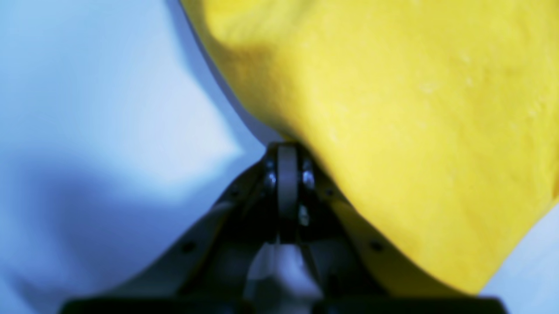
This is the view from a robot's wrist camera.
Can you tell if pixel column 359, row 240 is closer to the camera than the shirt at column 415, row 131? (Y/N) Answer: Y.
